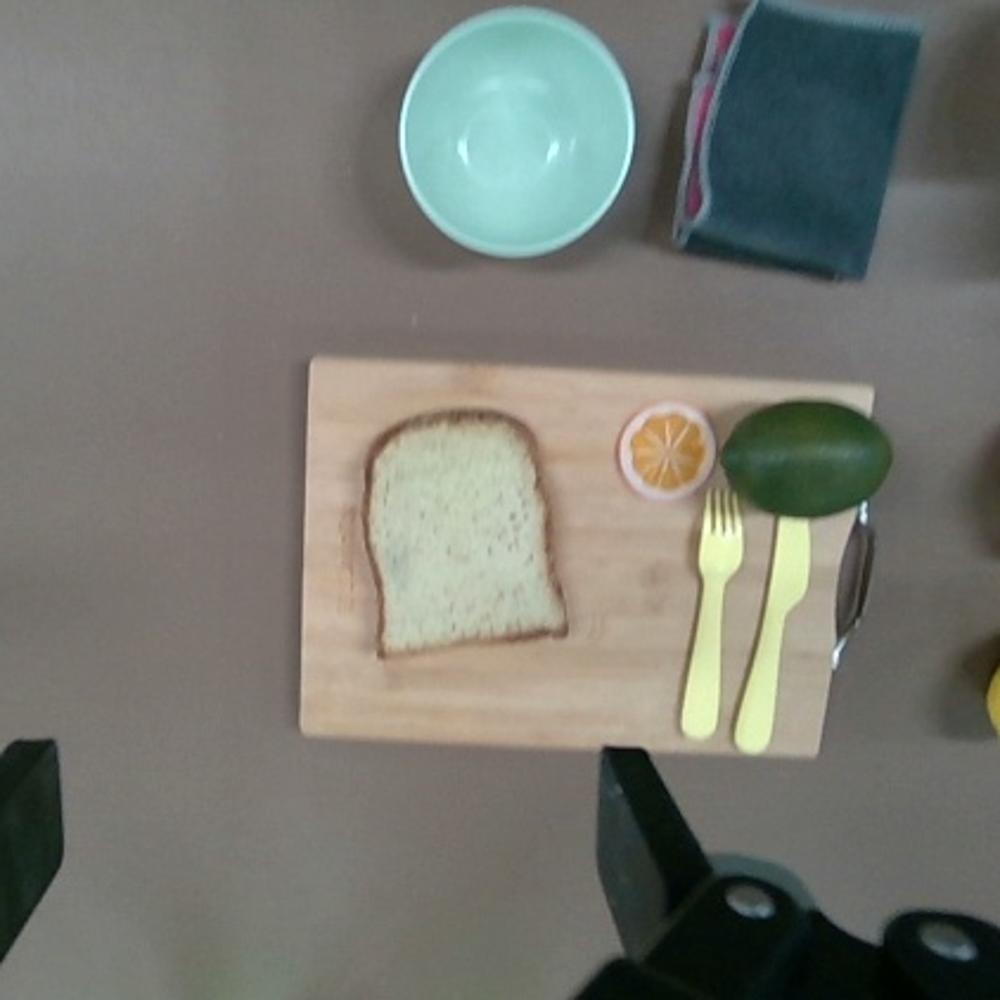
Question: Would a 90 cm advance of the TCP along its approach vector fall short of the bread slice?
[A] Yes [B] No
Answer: [B] No

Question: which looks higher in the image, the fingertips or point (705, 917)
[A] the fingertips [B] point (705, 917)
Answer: [A] the fingertips

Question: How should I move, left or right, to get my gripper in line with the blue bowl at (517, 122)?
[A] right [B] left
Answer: [A] right

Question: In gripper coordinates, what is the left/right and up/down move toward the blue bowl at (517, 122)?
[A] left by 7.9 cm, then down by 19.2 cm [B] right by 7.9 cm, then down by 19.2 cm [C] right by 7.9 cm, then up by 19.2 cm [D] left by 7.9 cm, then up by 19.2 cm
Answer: [C] right by 7.9 cm, then up by 19.2 cm

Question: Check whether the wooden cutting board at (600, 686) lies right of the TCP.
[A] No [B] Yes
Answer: [B] Yes

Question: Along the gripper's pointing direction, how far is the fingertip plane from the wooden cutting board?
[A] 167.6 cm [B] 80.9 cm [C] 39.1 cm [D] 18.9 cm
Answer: [C] 39.1 cm

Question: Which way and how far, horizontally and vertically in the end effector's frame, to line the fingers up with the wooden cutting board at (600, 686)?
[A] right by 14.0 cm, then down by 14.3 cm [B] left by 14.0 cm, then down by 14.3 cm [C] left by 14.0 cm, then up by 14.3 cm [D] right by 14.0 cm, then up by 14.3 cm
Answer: [A] right by 14.0 cm, then down by 14.3 cm

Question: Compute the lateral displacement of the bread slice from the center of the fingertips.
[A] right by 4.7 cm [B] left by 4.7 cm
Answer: [A] right by 4.7 cm

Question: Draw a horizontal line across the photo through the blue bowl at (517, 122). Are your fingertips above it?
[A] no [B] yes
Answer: [A] no

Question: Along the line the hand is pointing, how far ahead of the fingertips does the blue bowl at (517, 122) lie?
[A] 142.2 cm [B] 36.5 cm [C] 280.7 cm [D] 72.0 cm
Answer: [B] 36.5 cm

